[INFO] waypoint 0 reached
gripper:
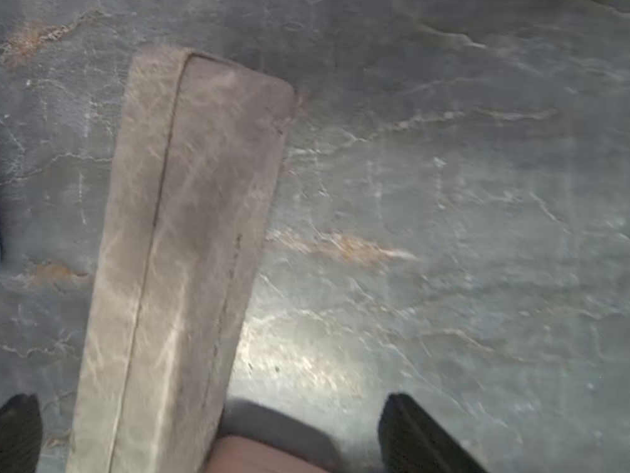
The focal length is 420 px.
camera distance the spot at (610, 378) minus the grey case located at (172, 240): 9.3 cm
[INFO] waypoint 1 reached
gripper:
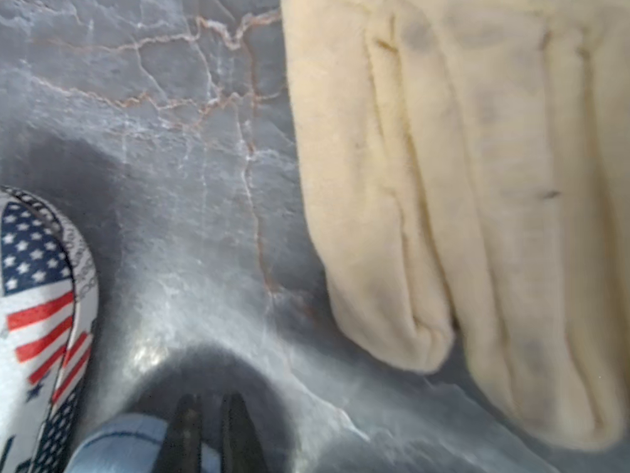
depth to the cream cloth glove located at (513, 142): 9.5 cm
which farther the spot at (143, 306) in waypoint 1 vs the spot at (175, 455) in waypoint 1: the spot at (143, 306) in waypoint 1
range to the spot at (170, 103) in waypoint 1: 10.9 cm
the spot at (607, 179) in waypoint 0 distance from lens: 18.5 cm
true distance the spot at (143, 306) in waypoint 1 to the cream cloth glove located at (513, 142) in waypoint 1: 10.0 cm
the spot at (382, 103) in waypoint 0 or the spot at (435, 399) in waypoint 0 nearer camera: the spot at (382, 103) in waypoint 0
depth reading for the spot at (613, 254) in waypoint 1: 9.8 cm
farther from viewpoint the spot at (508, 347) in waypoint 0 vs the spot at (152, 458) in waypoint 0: the spot at (508, 347) in waypoint 0
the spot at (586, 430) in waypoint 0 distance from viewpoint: 21.2 cm
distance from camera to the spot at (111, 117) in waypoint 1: 11.1 cm
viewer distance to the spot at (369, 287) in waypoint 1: 10.5 cm
